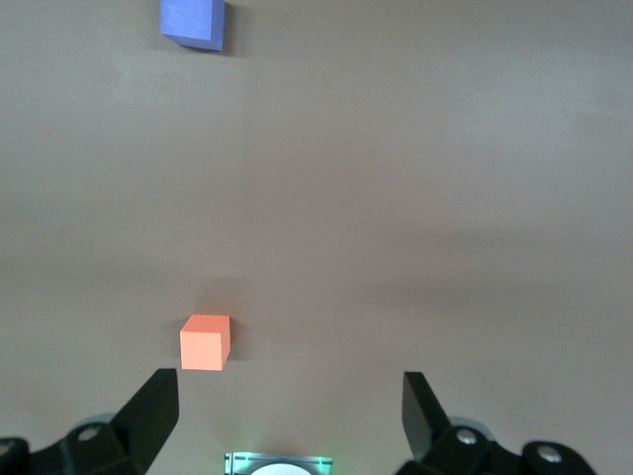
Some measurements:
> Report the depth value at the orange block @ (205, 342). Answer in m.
0.560 m.
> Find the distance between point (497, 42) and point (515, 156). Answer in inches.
6.2 in.
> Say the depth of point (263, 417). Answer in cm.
66.2 cm.
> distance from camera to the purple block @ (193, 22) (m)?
0.448 m.
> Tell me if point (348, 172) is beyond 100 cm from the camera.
No.
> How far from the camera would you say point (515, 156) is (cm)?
55.1 cm.
